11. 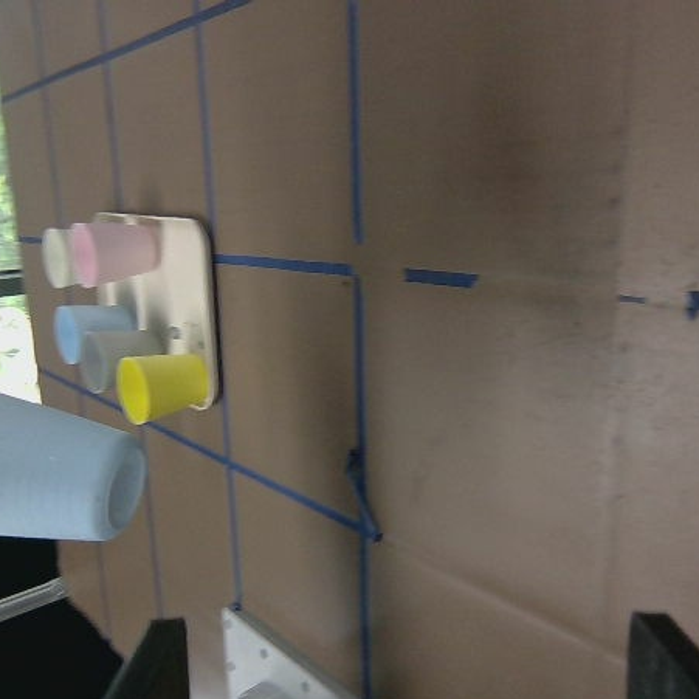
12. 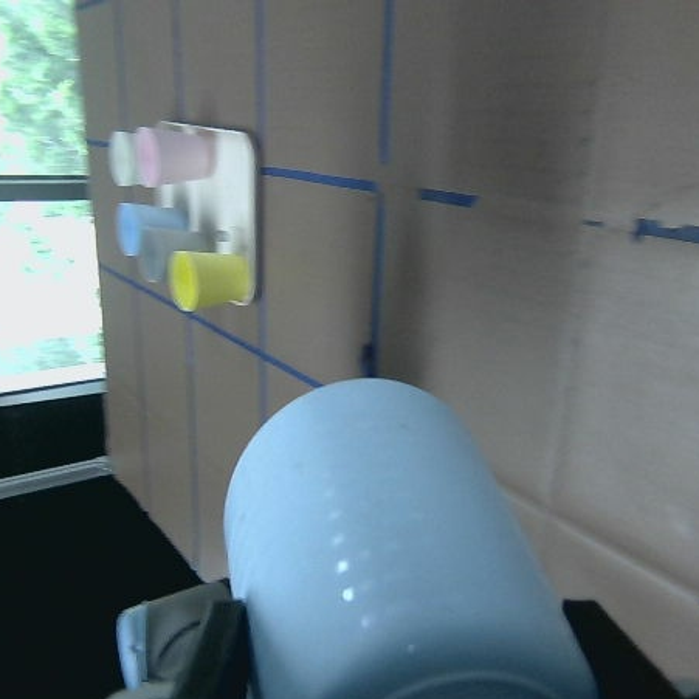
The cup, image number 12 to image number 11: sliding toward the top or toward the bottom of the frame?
Toward the bottom
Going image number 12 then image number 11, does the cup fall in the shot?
Yes
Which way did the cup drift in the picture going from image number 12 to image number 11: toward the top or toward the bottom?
Toward the bottom
